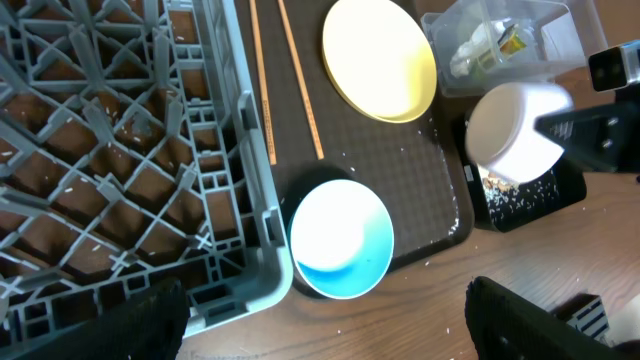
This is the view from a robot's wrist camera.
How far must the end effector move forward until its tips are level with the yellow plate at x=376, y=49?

41.6 cm

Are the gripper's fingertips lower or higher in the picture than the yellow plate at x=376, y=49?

lower

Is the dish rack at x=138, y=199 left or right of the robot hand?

left

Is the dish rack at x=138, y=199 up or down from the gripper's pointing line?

down

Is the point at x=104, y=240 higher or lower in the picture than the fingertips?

higher

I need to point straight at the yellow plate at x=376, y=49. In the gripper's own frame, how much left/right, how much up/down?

right by 7.5 cm, up by 3.7 cm

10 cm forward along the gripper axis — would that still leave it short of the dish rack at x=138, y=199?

yep

